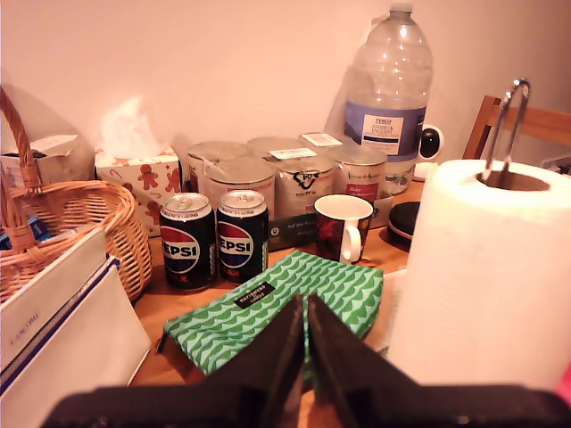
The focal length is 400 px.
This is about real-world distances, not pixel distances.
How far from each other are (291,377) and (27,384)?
0.820ft

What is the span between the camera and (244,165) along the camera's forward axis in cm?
59.1

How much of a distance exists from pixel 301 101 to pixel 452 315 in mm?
590

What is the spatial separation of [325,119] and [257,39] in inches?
8.18

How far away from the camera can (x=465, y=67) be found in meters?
0.930

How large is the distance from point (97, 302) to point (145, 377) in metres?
0.097

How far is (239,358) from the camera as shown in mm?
91

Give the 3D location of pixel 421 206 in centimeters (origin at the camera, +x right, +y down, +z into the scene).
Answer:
(9.1, -0.9, 28.3)

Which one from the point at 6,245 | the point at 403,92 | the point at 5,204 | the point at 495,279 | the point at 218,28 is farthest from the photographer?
the point at 403,92

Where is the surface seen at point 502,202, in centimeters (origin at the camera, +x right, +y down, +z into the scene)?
(12.2, -0.9, 23.5)

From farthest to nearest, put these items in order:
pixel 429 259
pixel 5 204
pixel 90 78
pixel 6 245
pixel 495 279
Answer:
1. pixel 90 78
2. pixel 6 245
3. pixel 5 204
4. pixel 429 259
5. pixel 495 279

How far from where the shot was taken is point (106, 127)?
59.5 cm

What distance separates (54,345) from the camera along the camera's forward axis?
0.965 feet

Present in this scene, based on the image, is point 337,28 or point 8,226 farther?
point 337,28

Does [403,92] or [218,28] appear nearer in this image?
[218,28]

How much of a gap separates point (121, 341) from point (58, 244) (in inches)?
4.21

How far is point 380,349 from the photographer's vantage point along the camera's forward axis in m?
0.430

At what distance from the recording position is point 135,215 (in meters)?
0.461

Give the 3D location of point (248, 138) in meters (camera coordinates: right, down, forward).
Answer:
(-0.081, -0.150, 0.754)

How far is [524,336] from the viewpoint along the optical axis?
25.4 centimetres

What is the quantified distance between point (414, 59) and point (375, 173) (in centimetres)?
23.4

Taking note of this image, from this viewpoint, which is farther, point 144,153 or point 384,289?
point 144,153

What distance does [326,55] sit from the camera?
76.1 centimetres
